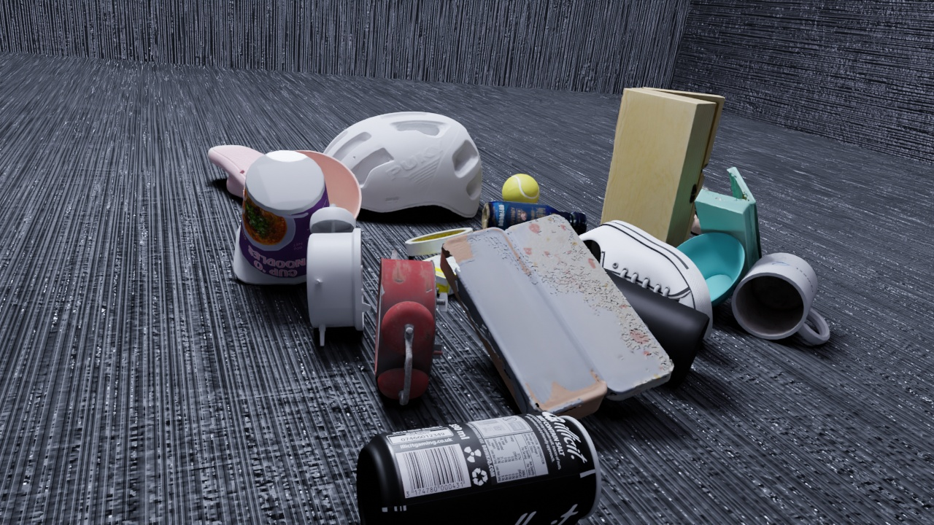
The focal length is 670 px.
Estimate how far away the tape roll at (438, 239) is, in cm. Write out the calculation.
Opposite edges: (404, 245), (473, 230)
Real size across the view ≈ 9.6 cm
Size in pixels = sqrt((473 - 404)^2 + (245 - 230)^2) = 71 px
Depth = focal length * real size / size in pixels = 670 * 9.6 / 71 = 90.6 cm
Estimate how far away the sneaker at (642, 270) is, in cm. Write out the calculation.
Opposite edges: (583, 234), (713, 321)
Real size across the view ≈ 19.4 cm
Size in pixels = sqrt((713 - 583)^2 + (321 - 234)^2) = 156 px
Depth = focal length * real size / size in pixels = 670 * 19.4 / 156 = 83.3 cm
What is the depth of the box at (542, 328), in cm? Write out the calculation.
Opposite edges: (487, 228), (595, 411)
Real size across the view ≈ 20.3 cm
Size in pixels = sqrt((595 - 487)^2 + (411 - 228)^2) = 212 px
Depth = focal length * real size / size in pixels = 670 * 20.3 / 212 = 64.2 cm
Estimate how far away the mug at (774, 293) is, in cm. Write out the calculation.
Opposite edges: (734, 316), (822, 316)
Real size across the view ≈ 10.9 cm
Size in pixels = 822 - 734 = 88 px
Depth = focal length * real size / size in pixels = 670 * 10.9 / 88 = 83.0 cm
